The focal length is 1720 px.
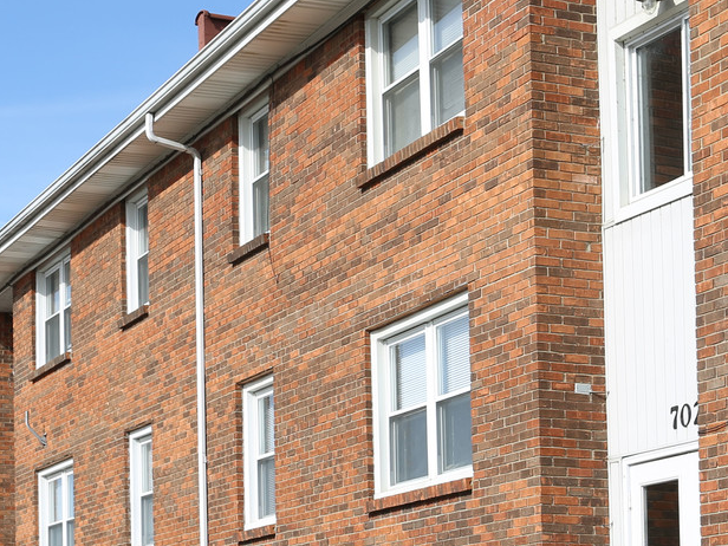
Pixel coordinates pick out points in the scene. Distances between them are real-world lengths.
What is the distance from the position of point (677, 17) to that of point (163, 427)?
9605mm

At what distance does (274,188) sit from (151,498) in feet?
16.5

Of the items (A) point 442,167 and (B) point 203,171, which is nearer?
(A) point 442,167

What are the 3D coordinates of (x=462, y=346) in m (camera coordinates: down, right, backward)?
(0.62, 0.83, -14.44)

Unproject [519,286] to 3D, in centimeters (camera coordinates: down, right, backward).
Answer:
(11, 121, -1333)

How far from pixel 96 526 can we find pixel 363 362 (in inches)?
314

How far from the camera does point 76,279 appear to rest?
23647mm

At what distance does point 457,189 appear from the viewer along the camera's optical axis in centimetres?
1432

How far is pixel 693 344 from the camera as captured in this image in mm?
12139

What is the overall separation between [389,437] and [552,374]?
282 centimetres

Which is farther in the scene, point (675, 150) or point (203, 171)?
point (203, 171)

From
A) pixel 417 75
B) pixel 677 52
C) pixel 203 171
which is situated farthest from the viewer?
pixel 203 171

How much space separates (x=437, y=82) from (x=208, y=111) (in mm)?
4737

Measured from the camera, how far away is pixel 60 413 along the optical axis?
24.0 m

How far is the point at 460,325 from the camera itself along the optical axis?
14.5 m

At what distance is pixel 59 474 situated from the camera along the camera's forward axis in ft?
80.3

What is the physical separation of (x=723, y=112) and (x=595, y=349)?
264 cm

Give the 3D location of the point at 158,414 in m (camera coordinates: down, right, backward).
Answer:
(1.67, -2.42, -20.50)

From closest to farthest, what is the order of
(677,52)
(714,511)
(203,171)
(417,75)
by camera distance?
(714,511)
(677,52)
(417,75)
(203,171)

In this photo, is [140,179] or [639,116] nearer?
[639,116]

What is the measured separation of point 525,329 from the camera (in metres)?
13.2

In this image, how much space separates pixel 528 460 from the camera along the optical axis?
13.0m

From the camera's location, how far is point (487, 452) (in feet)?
44.7
